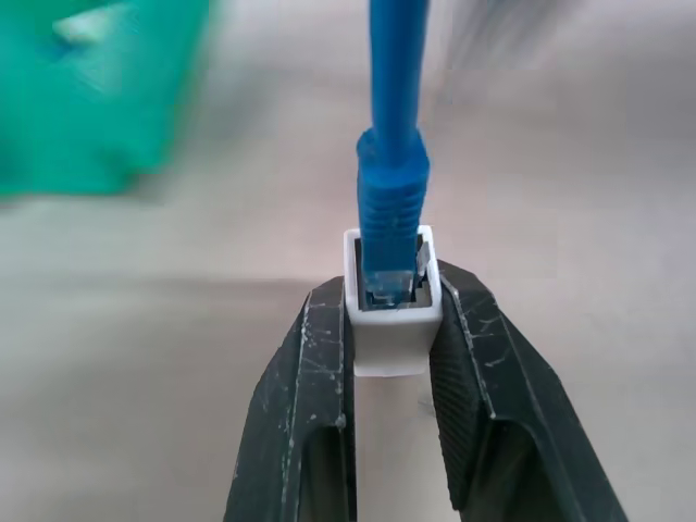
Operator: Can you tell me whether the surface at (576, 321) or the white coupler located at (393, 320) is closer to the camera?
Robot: white coupler located at (393, 320)
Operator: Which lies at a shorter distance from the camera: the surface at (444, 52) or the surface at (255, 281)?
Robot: surface at (255, 281)
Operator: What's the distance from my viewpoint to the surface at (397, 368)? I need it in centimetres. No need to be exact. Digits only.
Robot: 9
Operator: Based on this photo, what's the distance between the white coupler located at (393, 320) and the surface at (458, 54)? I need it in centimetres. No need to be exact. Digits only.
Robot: 14
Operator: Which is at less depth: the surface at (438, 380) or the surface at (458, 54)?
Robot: surface at (438, 380)
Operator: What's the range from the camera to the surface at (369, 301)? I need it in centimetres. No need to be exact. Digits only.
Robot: 8
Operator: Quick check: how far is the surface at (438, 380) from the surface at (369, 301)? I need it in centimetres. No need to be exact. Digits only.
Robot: 2
